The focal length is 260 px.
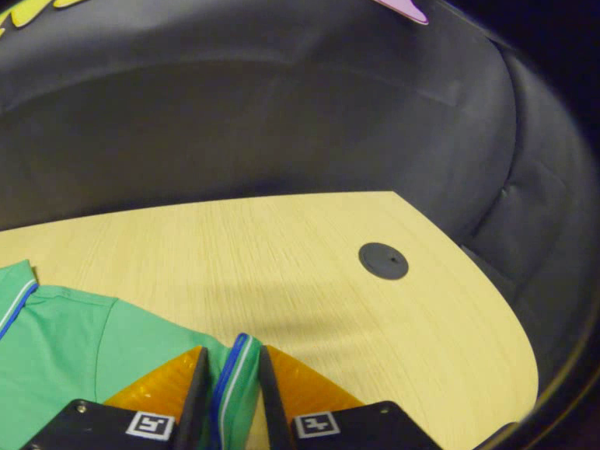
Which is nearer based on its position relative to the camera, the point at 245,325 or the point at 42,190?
the point at 245,325

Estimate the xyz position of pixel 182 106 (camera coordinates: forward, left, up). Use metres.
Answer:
(0.204, 0.107, 0.140)

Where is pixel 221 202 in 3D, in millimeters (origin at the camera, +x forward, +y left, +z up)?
(267, 87, 30)

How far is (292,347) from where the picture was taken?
13.8cm

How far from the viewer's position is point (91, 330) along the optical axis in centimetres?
11.0

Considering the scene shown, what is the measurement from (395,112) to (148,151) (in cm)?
32.2

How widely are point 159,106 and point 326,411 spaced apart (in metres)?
0.29

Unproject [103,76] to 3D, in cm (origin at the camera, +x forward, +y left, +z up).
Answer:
(14.2, 16.7, 17.5)

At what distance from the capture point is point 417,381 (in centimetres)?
12.6

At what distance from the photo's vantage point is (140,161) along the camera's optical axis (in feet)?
0.72

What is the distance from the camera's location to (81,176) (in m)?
0.19

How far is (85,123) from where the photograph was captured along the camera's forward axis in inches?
6.37

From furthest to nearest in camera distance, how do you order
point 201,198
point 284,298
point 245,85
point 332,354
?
1. point 201,198
2. point 245,85
3. point 284,298
4. point 332,354

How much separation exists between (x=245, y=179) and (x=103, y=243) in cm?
18.3

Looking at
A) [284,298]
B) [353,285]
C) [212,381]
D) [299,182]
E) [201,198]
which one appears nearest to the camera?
[212,381]

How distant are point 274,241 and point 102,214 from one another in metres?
0.22

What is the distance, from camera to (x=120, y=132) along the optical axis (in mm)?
189

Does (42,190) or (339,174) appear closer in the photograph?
(42,190)

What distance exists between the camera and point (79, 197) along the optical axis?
20.5 centimetres

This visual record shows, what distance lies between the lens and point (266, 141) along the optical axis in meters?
0.27

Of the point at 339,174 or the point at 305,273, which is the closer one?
the point at 305,273

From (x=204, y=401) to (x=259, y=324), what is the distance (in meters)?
0.07

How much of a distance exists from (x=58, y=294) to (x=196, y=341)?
0.13 meters
